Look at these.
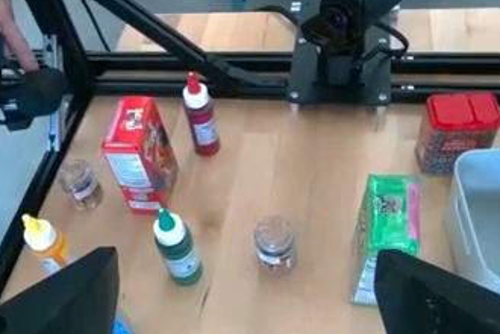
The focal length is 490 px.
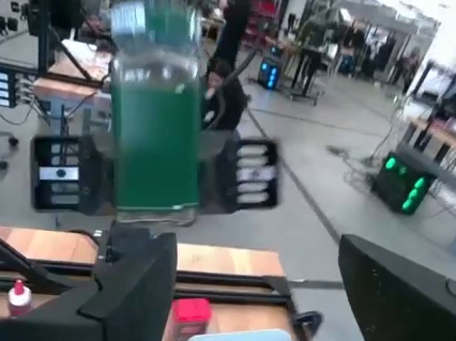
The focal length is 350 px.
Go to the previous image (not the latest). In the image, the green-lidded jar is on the left.
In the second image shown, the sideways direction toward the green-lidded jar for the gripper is left.
